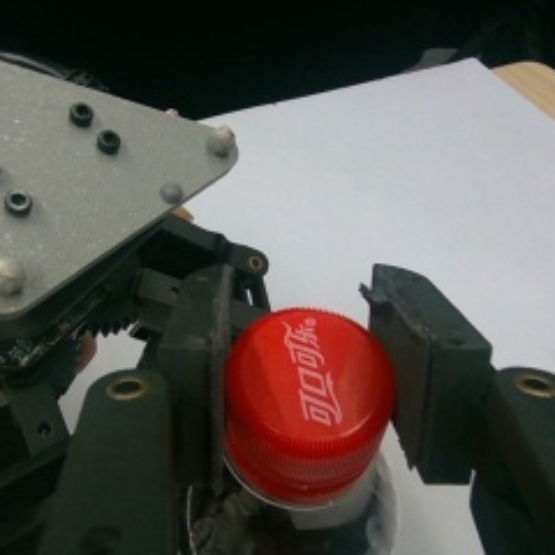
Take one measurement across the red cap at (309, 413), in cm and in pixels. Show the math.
Physical size ≈ 3.8 cm
Edge pixels: (309, 308), (309, 505)
Size in the image = 505 - 308 = 197 px
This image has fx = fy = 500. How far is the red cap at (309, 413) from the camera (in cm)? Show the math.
Depth = focal length × physical size / size in the image = 500 × 3.8 / 197 = 9.6 cm
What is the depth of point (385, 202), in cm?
41.6
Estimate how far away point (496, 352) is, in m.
0.324
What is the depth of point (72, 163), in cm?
9.2
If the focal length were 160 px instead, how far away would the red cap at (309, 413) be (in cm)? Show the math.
Depth = focal length × physical size / size in the image = 160 × 3.8 / 197 = 3.1 cm
